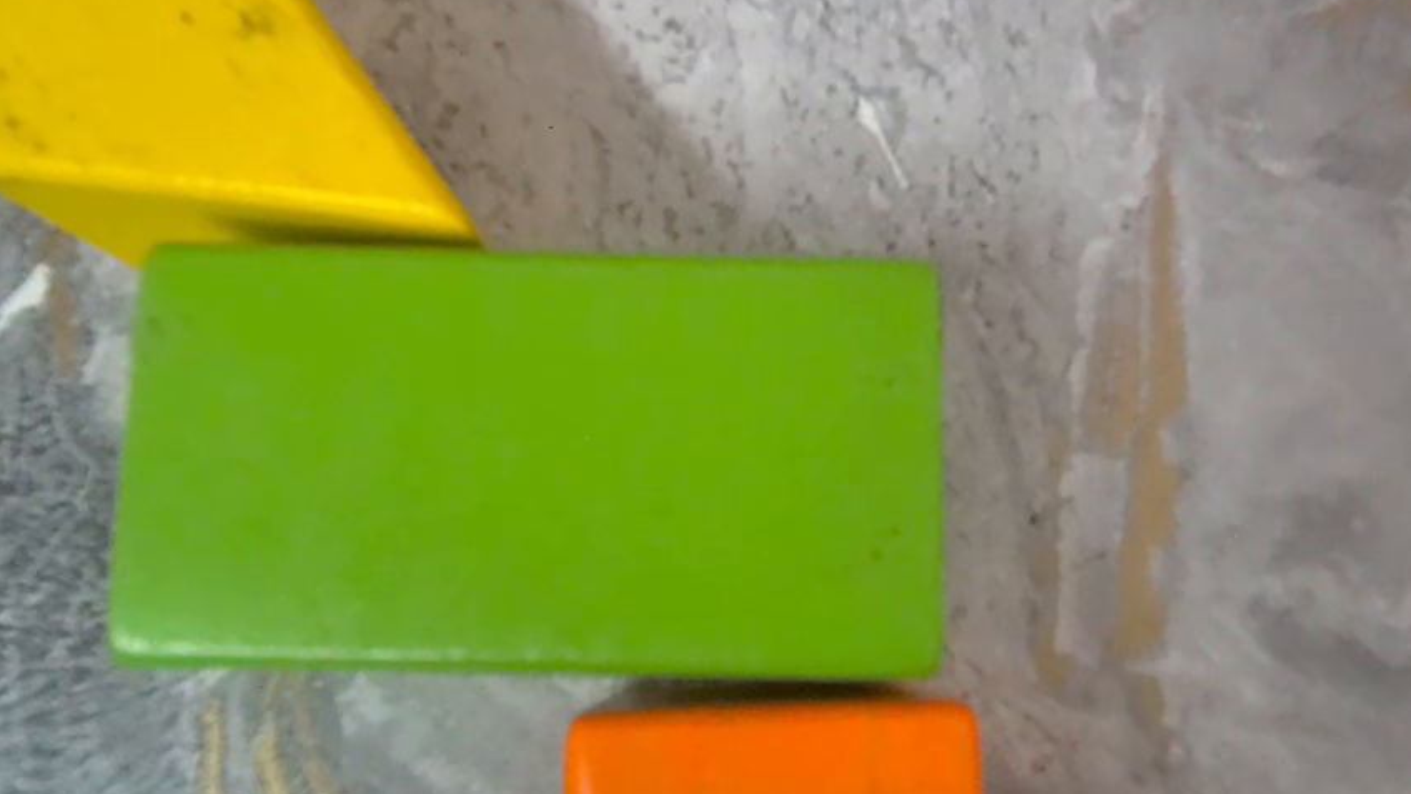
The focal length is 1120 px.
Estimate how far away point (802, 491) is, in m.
0.083
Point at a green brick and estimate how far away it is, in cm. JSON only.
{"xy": [466, 461], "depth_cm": 8.3}
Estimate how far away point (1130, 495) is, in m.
0.112
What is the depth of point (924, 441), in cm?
8.3
